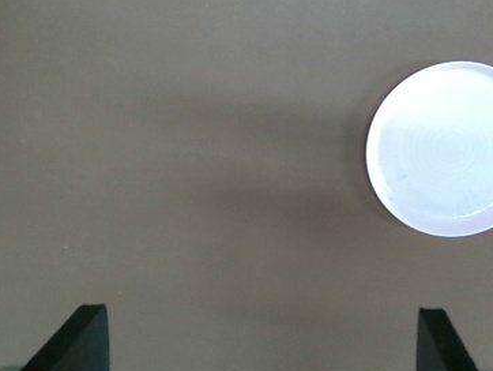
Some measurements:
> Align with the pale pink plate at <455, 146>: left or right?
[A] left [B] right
[B]
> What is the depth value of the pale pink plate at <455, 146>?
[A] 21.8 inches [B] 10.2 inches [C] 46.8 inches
[A]
